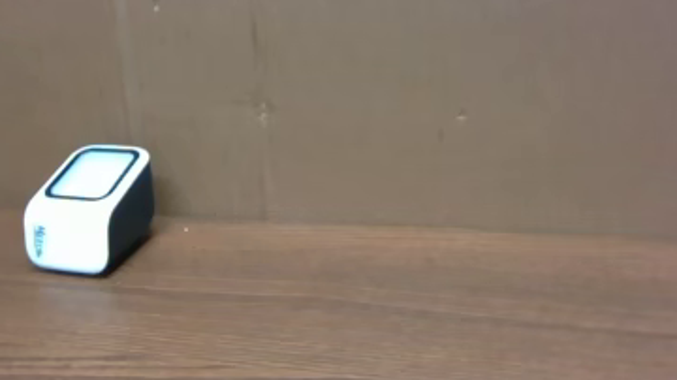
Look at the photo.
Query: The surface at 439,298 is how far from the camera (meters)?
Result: 0.502 m.
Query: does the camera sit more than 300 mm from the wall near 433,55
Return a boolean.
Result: True
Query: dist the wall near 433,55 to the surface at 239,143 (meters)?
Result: 0.210 m.
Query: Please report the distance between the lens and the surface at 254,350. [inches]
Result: 17.0 in.
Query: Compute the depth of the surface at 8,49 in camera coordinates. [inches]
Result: 25.1 in.
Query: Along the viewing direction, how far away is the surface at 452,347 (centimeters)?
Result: 43.9 cm.
